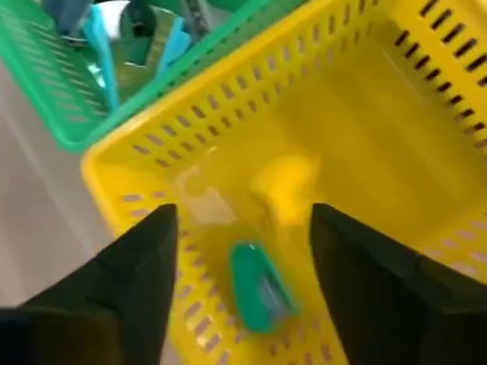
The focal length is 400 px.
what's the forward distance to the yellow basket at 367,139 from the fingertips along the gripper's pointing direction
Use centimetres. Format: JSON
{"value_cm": 8.1}
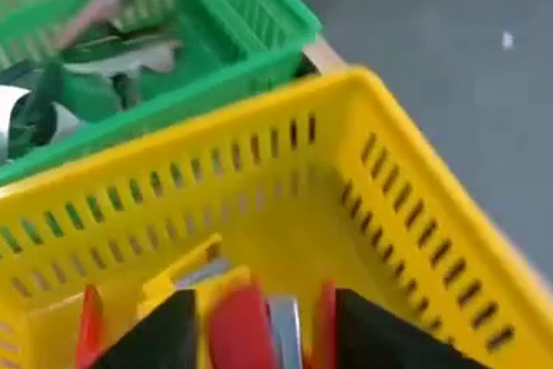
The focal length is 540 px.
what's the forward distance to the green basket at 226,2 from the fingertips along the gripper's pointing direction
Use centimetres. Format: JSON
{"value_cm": 15.4}
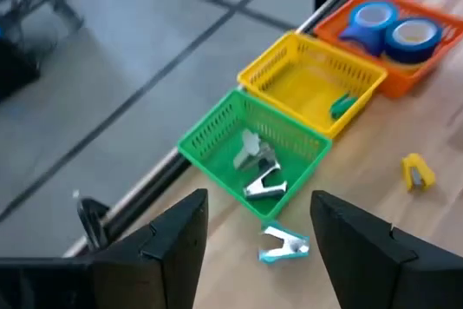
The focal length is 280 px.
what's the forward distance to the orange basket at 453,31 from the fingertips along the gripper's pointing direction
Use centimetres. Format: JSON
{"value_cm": 27.9}
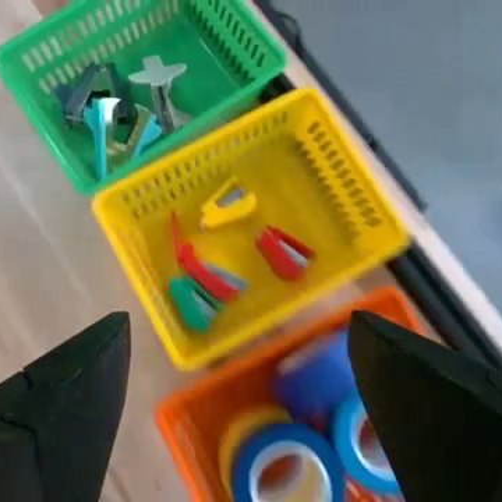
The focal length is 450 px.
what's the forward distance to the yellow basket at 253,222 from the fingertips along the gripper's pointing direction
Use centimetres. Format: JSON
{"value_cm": 20.7}
